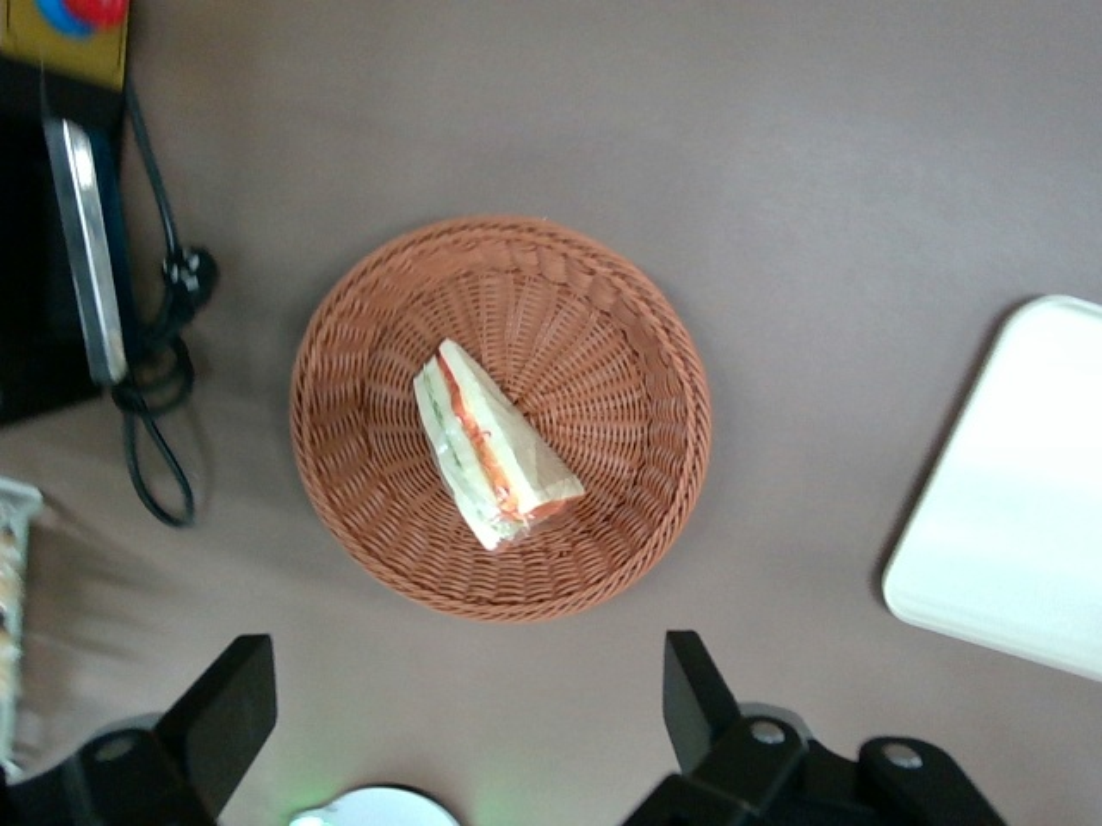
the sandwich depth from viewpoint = 0.419 m
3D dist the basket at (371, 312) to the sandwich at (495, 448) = 0.140 m
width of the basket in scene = 0.292 m
